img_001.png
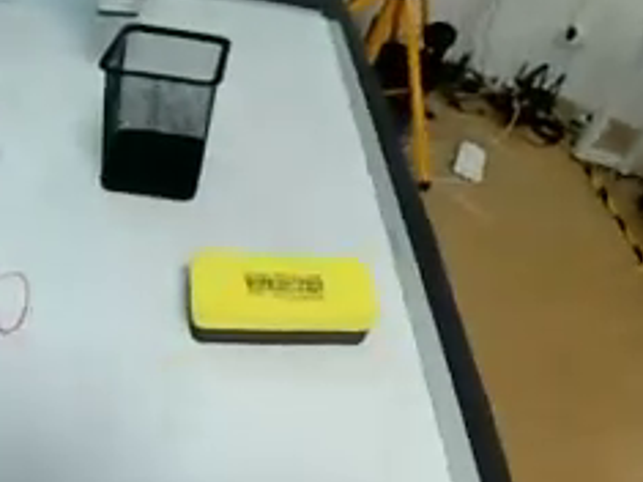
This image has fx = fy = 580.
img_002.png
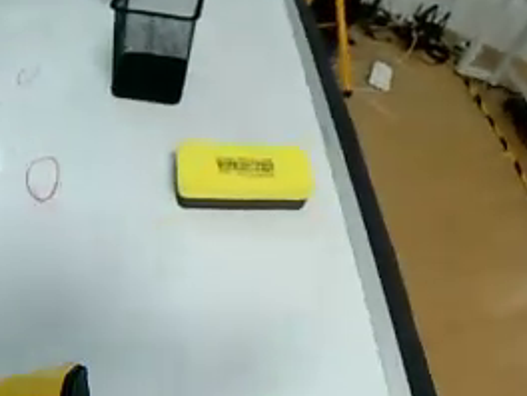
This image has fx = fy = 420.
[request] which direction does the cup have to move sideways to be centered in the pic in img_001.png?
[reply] right
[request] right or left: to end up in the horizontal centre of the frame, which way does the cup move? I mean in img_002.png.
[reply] right
